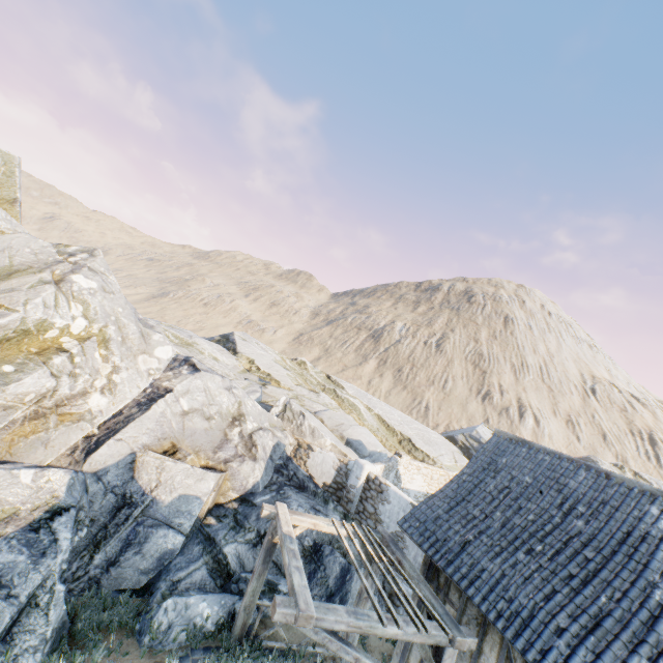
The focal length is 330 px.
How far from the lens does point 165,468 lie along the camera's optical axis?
32.2 ft

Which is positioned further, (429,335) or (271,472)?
(429,335)

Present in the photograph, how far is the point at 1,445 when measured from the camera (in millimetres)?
8250

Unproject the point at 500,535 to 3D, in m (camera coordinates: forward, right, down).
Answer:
(7.01, 3.58, 4.30)

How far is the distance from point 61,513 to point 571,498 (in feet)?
34.8

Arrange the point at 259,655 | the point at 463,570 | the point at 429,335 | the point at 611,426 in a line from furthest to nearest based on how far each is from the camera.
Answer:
the point at 429,335
the point at 611,426
the point at 259,655
the point at 463,570

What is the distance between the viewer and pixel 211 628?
7.52 metres

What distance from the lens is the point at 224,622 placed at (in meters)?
7.69

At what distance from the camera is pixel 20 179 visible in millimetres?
16469

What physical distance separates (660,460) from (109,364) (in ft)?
242

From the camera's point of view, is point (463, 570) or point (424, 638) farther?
point (463, 570)

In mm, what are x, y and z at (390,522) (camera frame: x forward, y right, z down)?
(12172, 2149, 7018)

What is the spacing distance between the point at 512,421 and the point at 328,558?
53.4 meters

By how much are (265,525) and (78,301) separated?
9099 millimetres

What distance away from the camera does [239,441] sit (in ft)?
40.9

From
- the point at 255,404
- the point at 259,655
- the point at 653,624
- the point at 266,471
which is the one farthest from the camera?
the point at 255,404

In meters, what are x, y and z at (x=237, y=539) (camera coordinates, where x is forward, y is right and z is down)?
(9.38, -2.65, 5.87)

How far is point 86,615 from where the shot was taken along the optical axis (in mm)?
6695

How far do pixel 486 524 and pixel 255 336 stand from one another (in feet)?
230

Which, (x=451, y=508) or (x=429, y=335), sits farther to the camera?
(x=429, y=335)

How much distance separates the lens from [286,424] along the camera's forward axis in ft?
51.0

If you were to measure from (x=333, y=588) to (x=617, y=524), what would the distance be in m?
7.09

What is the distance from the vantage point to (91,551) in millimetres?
8117
